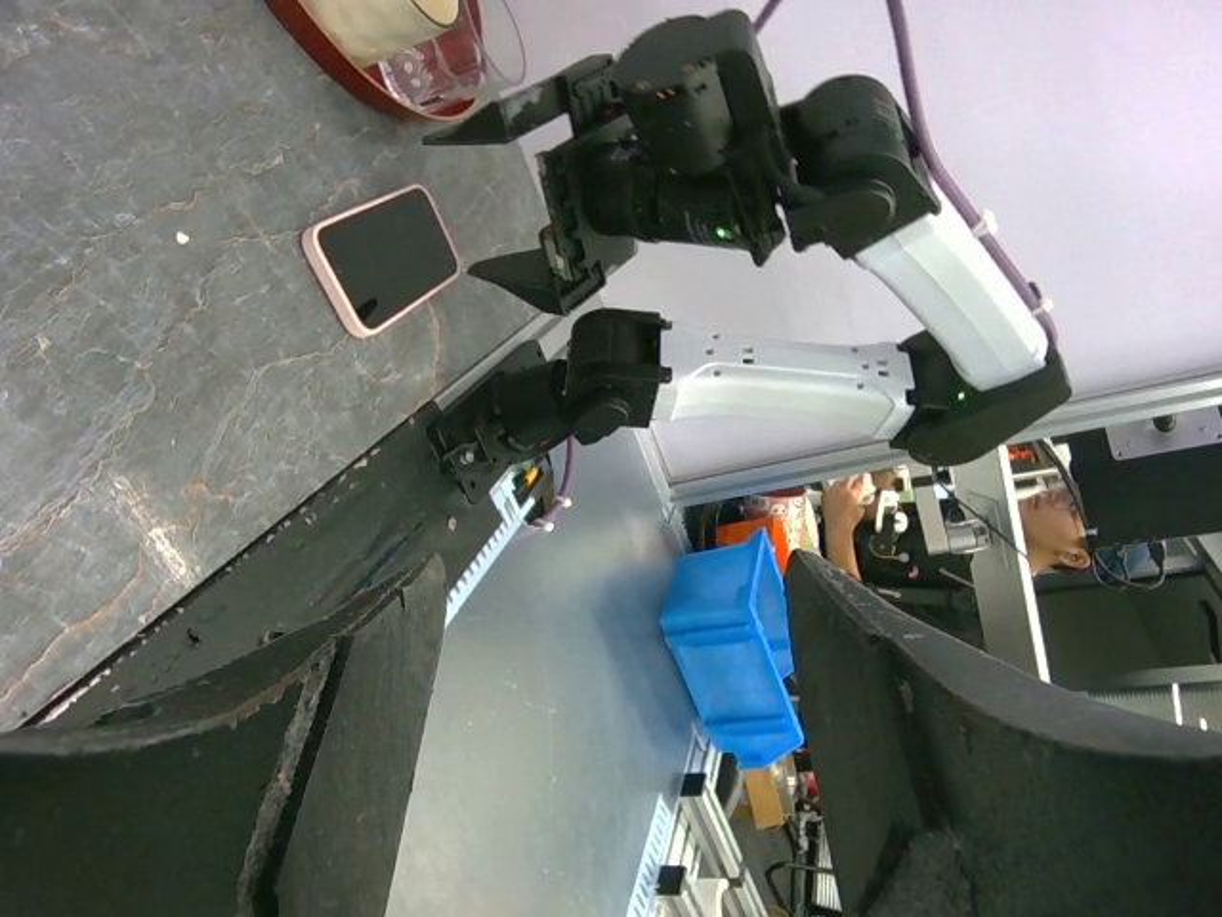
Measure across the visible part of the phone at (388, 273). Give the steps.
Real span ~ 7.6 cm
Endpoints: (359, 206), (406, 312)
Span in the image = sqrt((406 - 359)**2 + (312 - 206)**2) = 116 px
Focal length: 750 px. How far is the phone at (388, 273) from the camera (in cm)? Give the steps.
Depth = focal length * real span / span in the image = 750 * 7.6 / 116 = 49.1 cm
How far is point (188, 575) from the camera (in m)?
0.35
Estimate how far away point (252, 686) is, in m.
0.08
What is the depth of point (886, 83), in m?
0.69
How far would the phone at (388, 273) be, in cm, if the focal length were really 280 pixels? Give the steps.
Depth = focal length * real span / span in the image = 280 * 7.6 / 116 = 18.3 cm
